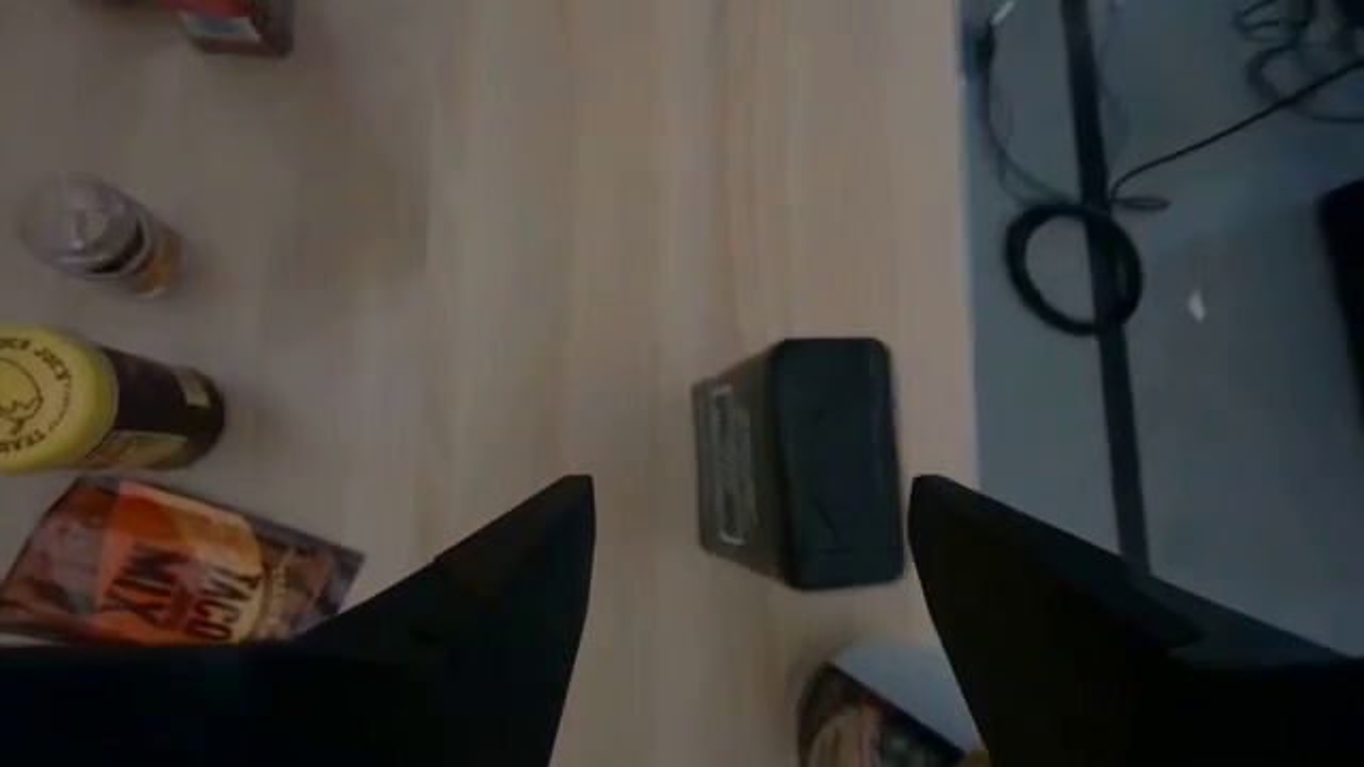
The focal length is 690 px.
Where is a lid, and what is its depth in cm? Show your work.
Position in the image: (54, 371)
Edge pixels: (57, 333), (57, 467)
Span in the image = 467 − 333 = 134 px
True span ≈ 4.5 cm
Distance from the camera = focal length × true span ÷ span in the image = 690 × 4.5 ÷ 134 = 23.2 cm
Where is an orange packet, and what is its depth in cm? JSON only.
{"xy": [150, 567], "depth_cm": 30.6}
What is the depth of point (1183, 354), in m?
1.417
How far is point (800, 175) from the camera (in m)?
0.258
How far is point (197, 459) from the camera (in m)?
0.325
